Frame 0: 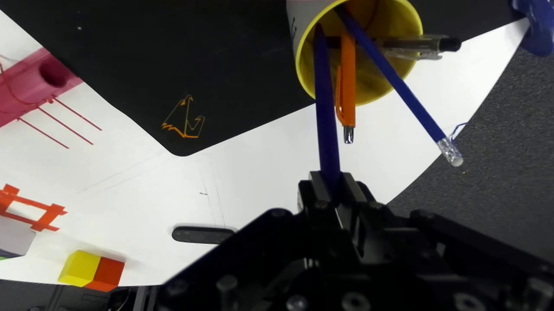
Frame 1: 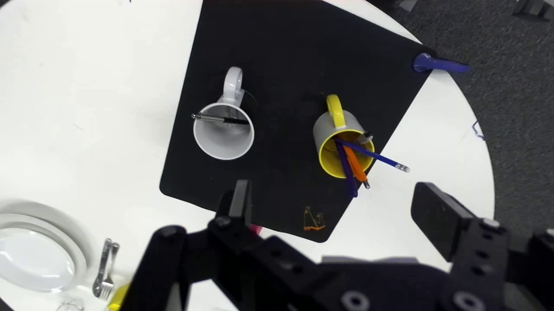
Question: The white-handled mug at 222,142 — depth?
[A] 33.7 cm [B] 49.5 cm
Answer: B

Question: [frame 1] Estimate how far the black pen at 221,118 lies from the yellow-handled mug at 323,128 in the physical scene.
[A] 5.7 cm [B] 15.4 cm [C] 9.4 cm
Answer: B

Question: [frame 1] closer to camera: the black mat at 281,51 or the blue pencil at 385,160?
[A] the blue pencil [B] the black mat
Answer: A

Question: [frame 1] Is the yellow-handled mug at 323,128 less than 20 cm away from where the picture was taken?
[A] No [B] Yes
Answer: A

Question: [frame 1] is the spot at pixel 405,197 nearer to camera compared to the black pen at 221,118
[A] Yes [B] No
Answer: B

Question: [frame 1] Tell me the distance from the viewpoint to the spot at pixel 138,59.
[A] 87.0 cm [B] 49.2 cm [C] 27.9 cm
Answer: B

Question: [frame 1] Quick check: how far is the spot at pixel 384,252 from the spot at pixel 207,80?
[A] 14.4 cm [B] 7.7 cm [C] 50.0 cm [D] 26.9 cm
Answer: C

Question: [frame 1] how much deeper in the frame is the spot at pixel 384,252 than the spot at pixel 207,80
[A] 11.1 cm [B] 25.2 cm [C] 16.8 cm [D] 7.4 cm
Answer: C

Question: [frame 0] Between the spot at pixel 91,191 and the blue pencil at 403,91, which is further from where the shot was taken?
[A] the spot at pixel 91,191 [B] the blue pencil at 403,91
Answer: A

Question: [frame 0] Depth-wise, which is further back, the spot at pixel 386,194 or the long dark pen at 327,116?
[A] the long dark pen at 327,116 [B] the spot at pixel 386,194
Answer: B

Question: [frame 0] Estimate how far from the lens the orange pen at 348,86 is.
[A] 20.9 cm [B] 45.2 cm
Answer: A

